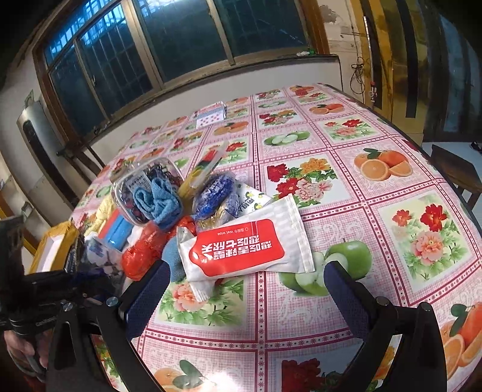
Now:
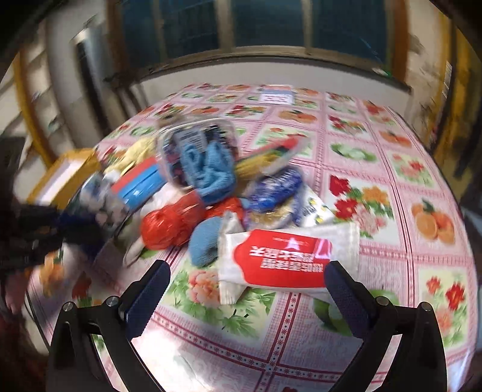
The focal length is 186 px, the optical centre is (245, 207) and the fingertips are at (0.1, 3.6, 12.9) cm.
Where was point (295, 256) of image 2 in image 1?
[240, 242]
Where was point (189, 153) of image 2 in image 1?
[138, 194]
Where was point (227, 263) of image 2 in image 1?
[188, 266]
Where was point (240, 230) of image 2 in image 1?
[190, 237]
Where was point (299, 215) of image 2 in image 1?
[236, 209]
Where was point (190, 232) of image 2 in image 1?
[160, 255]
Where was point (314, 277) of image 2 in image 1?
[265, 253]
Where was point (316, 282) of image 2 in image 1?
[268, 257]
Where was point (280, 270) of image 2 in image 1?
[230, 257]
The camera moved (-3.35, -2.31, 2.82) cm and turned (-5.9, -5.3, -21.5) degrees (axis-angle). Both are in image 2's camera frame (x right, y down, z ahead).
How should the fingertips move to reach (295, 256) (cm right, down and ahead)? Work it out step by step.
In image 1: (240, 242)
Lens distortion: small
Without the rotation = (240, 242) rotated by (5.9, 5.3, 21.5) degrees = (248, 222)
Disparity in x = 248 − 295 = -47 px
Pixels from centre = 248 − 245 = 3 px
Depth = (focal length × move right − pixels from centre × move ahead) ÷ disparity = (186 × (-3.35) − 3 × 2.82) ÷ (-47) = (-623.1 − 8.46) ÷ (-47) = -631.56 ÷ (-47) = 13.4 cm
Right of the camera ≈ 3.7 cm
Down from the camera ≈ 3.7 cm
Offset = (right, down, depth) − fingertips = (3.7, 3.7, 13.4) − (0.1, 3.6, 12.9) = (3.6, 0.1, 0.5) cm
Is that point where the fingertips would close? maybe
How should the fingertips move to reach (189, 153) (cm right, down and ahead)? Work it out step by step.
In image 1: (138, 194)
Lens distortion: too large to triangulate
Depth by eye ≈ 15.4 cm
Right of the camera ≈ -5.0 cm
Down from the camera ≈ -4.8 cm
Offset = (right, down, depth) − fingertips = (-5.0, -4.8, 15.4) − (0.1, 3.6, 12.9) = (-5.1, -8.4, 2.5) cm
Is that point where the fingertips would close? no
